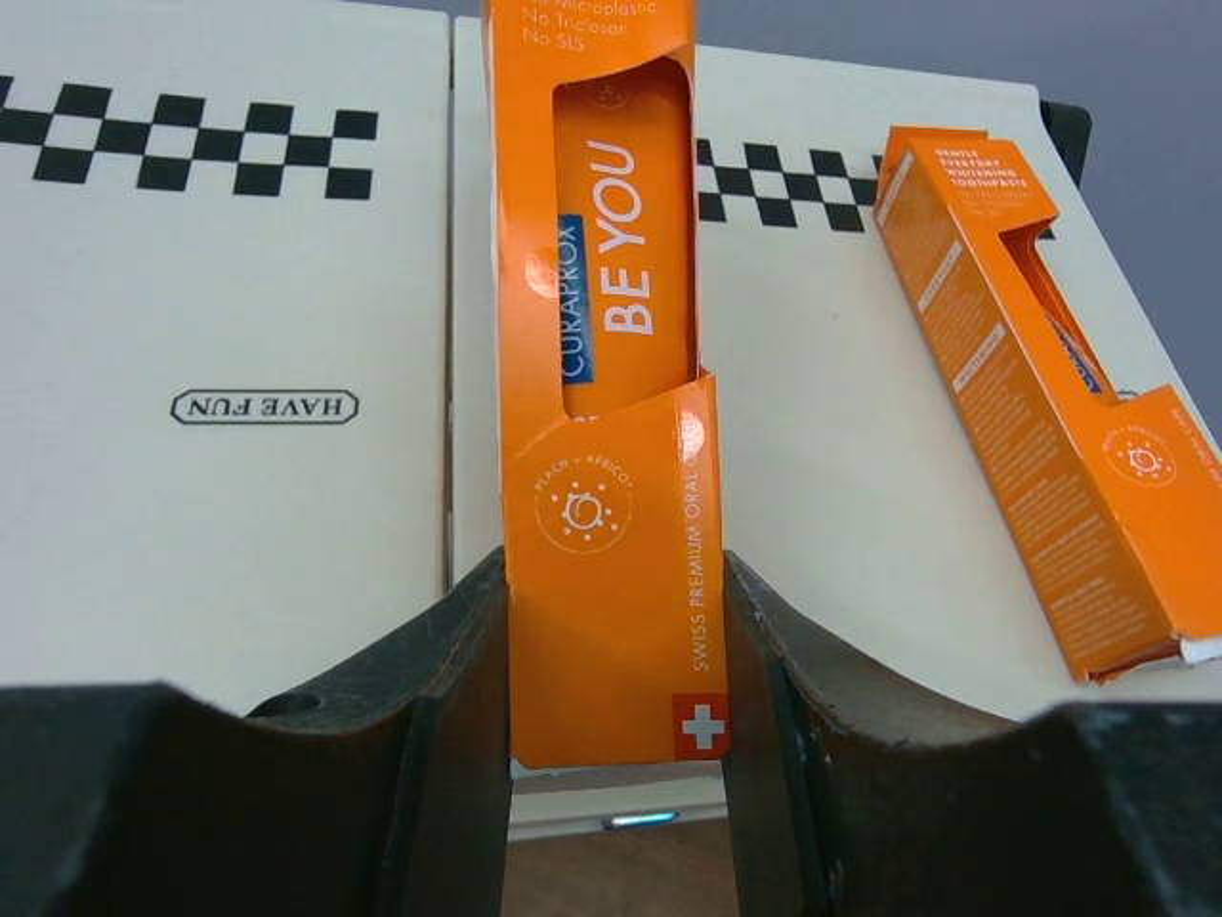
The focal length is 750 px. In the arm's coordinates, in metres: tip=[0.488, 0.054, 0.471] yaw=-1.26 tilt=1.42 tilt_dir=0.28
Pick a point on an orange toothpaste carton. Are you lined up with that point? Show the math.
Orange toothpaste carton: pixel (608, 400)
Spot straight below the gripper: (619, 560)
Gap right in the image ≈ -0.007 m
Gap up in the image ≈ 0.016 m
Image right, in the arm's axes = (cos(yaw), sin(yaw)) = (cos(-1.26), sin(-1.26)) = (0.306, -0.952)
Image up, in the arm's axes = (-sin(yaw), cos(yaw)) = (0.952, 0.306)
Move = gap right × image right + gap up × image up = -0.007 × (0.306, -0.952) + 0.016 × (0.952, 0.306) = (0.013, 0.012) m
Goal = tip + move = (0.488, 0.054) + (0.013, 0.012) = (0.501, 0.066) m
Distance to move = √(0.013² + 0.012²) = 0.018 m
Lined up (within 0.02 m)? 0.018 < 0.02, so yes
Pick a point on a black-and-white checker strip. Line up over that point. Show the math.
Black-and-white checker strip: pixel (214, 148)
Spot straight below the gripper: (619, 560)
Gap right in the image ≈ -0.114 m
Gap up in the image ≈ 0.124 m
Image right, in the arm's axes = (cos(yaw), sin(yaw)) = (cos(-1.26), sin(-1.26)) = (0.306, -0.952)
Image up, in the arm's axes = (-sin(yaw), cos(yaw)) = (0.952, 0.306)
Move = gap right × image right + gap up × image up = -0.114 × (0.306, -0.952) + 0.124 × (0.952, 0.306) = (0.083, 0.146) m
Goal = tip + move = (0.488, 0.054) + (0.083, 0.146) = (0.571, 0.200) m
Distance to move = √(0.083² + 0.146²) = 0.168 m
Already lined up (within 0.02 m)? 0.168 ≥ 0.02, so no
